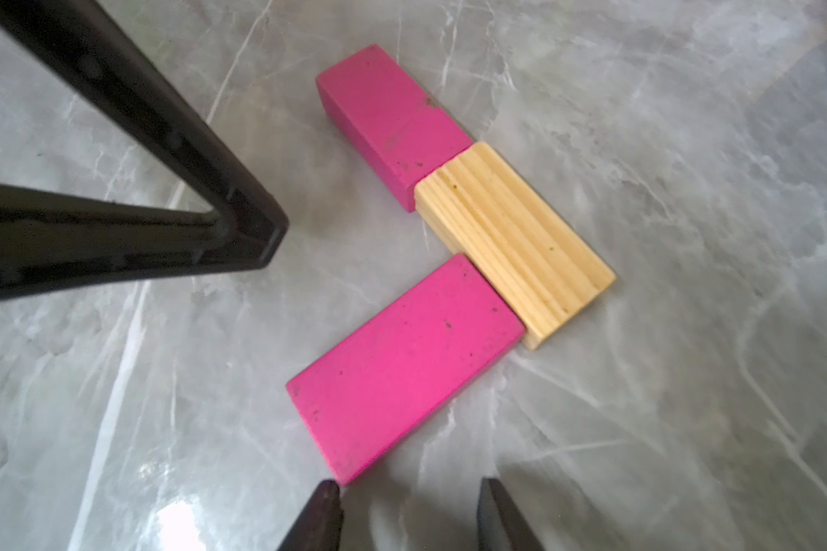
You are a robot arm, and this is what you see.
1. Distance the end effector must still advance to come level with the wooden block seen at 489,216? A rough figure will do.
2in
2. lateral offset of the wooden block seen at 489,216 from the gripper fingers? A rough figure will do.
right: 1in
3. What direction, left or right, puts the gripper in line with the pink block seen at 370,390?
left
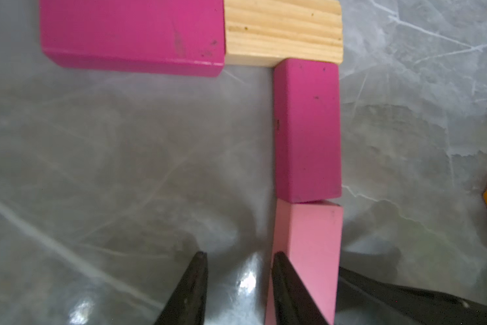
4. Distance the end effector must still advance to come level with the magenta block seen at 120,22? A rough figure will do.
1in
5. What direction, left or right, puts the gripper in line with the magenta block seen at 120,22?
left
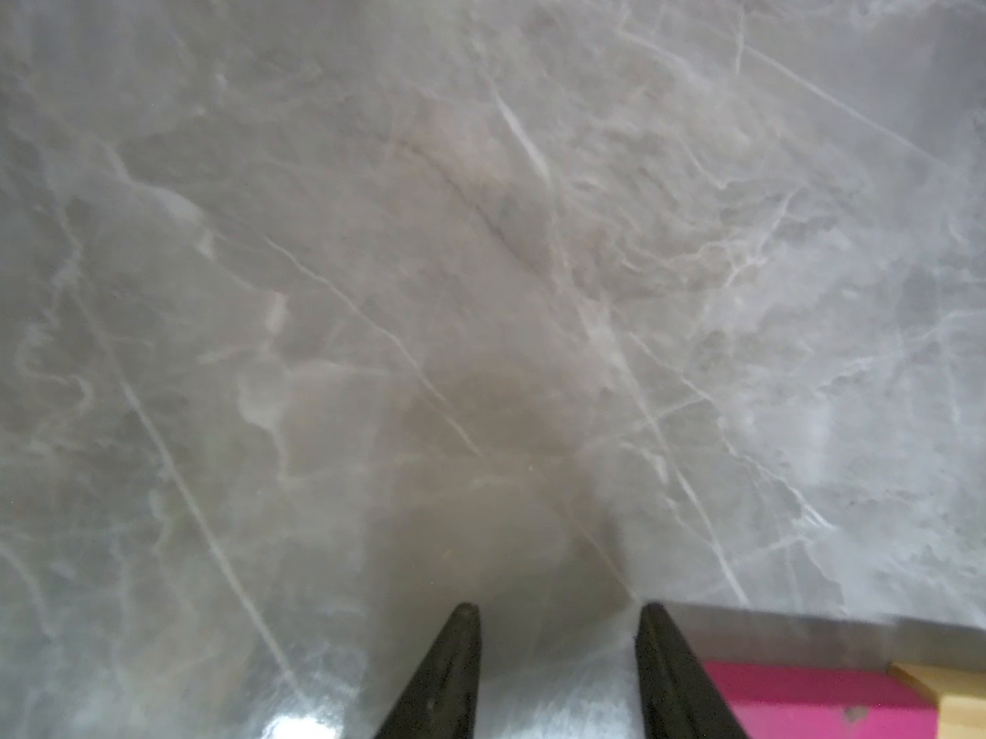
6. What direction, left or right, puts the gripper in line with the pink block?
right
